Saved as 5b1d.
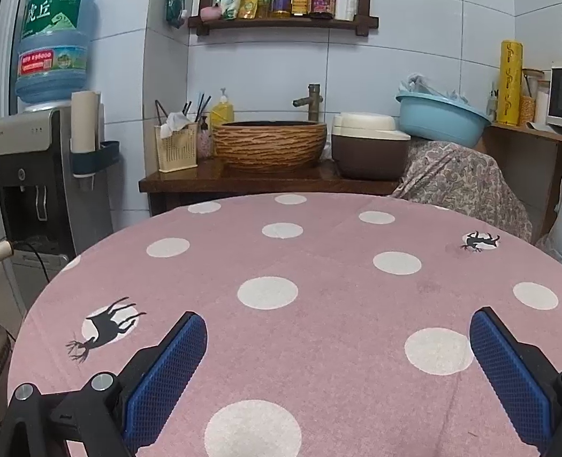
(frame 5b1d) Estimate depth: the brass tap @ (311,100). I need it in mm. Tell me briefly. Around 1172 millimeters.
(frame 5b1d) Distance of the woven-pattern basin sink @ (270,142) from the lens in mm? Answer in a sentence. That's 917 millimeters.
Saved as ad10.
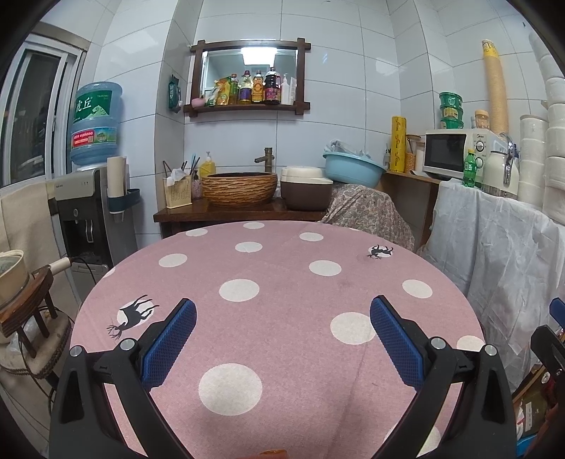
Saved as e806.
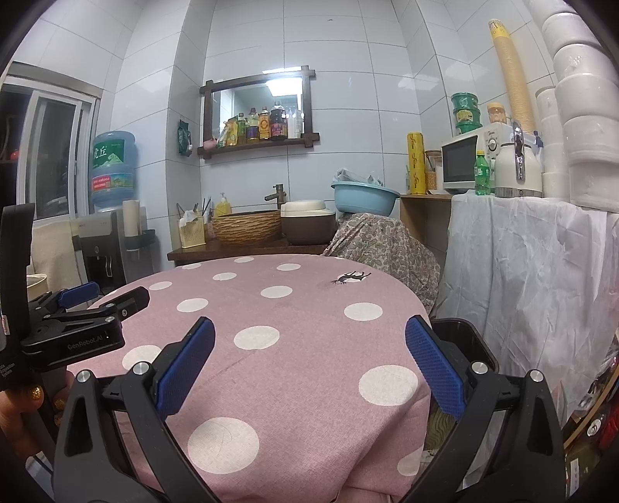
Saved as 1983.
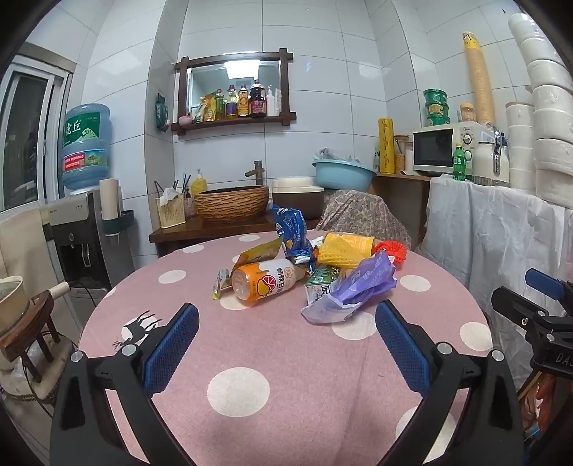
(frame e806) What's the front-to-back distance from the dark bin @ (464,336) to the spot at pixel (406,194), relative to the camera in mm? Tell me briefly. by 723 millimeters
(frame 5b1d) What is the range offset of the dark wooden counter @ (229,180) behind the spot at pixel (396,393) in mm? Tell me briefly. Approximately 709 millimeters.
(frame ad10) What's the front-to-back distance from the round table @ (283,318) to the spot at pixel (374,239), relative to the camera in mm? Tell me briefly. By about 316 millimeters.
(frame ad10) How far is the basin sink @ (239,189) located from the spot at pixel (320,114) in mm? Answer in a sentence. I'd say 767 millimeters.
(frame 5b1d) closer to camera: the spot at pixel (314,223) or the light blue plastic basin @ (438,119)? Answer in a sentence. The spot at pixel (314,223) is closer to the camera.
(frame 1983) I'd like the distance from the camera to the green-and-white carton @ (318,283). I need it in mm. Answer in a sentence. I'd estimate 312 millimeters.
